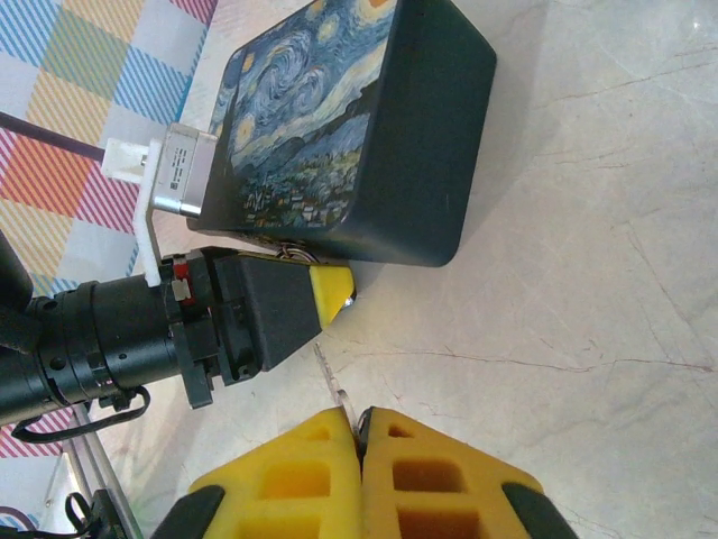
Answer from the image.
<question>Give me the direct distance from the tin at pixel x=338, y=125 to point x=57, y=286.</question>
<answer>60.6 centimeters.</answer>
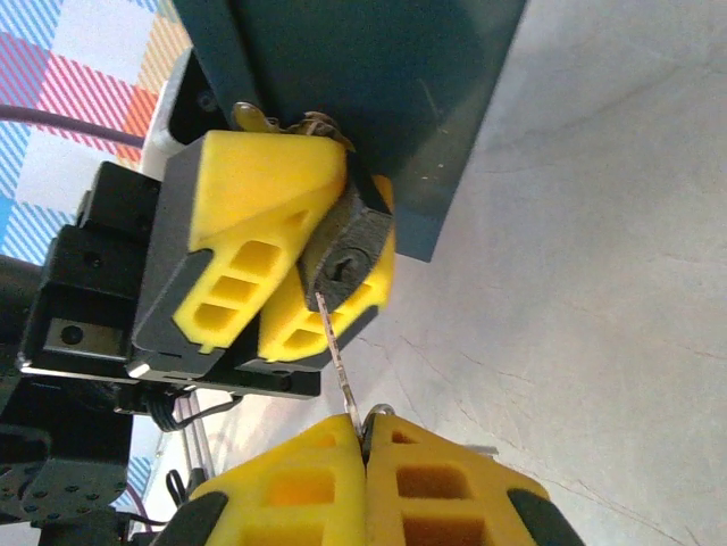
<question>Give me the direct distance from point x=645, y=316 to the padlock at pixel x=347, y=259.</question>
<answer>10.5 centimeters.</answer>
